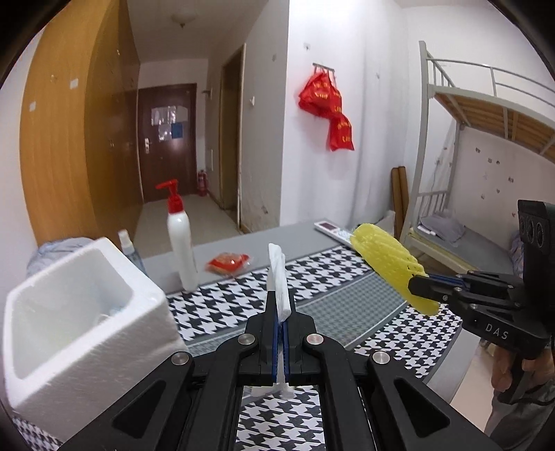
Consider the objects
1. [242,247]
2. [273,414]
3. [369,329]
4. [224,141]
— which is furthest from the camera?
[224,141]

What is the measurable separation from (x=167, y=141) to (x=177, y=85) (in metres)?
1.017

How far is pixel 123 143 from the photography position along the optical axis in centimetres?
178.7

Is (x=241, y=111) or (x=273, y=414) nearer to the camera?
(x=273, y=414)

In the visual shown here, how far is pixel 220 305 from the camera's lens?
34.4 cm

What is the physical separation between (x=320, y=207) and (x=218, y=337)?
151.7cm

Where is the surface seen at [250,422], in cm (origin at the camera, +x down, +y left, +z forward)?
(20.4, 3.2, 17.4)

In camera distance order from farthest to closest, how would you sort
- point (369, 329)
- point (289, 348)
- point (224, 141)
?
point (224, 141) → point (369, 329) → point (289, 348)

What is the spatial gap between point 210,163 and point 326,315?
3272mm

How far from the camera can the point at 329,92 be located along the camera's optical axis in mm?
1140

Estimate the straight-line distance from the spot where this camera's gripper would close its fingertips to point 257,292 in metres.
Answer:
0.260

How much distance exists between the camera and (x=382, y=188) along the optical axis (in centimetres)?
200.8

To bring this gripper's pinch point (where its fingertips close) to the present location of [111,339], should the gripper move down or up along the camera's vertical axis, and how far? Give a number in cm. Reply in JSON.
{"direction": "down", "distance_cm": 2.8}

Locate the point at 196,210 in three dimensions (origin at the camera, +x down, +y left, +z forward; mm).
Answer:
(-452, 1186, 2901)

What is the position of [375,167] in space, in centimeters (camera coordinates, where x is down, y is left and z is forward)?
(-71.2, -93.1, 182.9)

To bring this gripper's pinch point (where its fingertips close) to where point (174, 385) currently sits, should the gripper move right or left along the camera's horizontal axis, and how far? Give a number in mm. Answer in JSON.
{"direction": "left", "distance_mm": 33}

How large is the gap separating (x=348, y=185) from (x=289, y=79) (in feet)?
3.318

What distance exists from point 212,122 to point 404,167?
2658 mm

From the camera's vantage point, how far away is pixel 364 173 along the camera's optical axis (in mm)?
1783

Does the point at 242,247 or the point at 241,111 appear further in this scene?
the point at 241,111

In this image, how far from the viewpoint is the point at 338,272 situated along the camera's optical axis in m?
0.443

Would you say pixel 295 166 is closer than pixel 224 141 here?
Yes

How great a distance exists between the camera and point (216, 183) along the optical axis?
299.3 centimetres

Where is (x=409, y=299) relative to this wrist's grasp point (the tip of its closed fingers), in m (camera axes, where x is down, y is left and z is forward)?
(0.022, -0.127, 0.044)

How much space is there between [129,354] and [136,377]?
0.026 meters

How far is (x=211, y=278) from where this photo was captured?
40.9 centimetres

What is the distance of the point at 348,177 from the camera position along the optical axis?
170.0cm
